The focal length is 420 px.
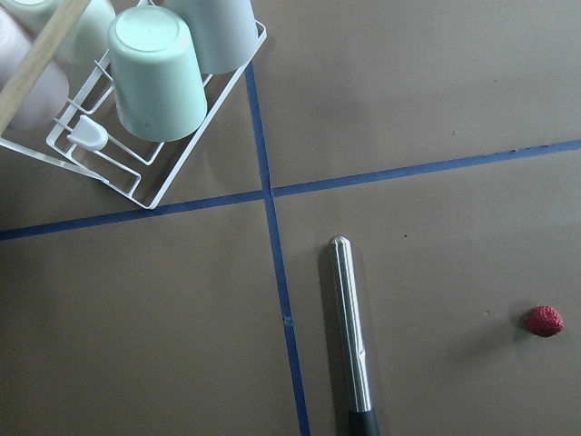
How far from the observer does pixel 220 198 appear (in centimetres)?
44.2

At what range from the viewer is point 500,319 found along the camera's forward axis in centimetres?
43.4

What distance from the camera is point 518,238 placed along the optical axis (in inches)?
17.26

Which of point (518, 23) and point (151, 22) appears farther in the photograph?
point (518, 23)

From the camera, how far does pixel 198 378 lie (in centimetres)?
43.1

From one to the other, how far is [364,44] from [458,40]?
10.1 cm

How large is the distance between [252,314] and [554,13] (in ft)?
1.494

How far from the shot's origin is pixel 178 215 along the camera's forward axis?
1.447 feet

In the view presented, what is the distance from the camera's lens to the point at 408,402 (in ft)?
1.409

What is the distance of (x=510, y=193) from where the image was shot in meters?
0.441

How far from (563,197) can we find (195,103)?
0.382 meters

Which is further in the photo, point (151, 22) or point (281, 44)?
point (281, 44)

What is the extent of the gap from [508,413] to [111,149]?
1.614ft

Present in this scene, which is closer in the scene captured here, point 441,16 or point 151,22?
point 151,22

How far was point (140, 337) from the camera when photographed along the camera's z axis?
43.3 cm

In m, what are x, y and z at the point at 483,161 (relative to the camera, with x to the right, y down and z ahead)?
(0.202, -0.062, 0.443)

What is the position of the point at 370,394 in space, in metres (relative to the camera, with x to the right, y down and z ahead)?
(0.079, 0.171, 0.416)

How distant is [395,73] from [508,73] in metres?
0.121

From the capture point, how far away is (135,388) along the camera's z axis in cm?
43.0

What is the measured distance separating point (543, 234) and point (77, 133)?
0.441m

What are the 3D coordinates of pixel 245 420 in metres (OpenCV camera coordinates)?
(-0.046, 0.203, 0.429)
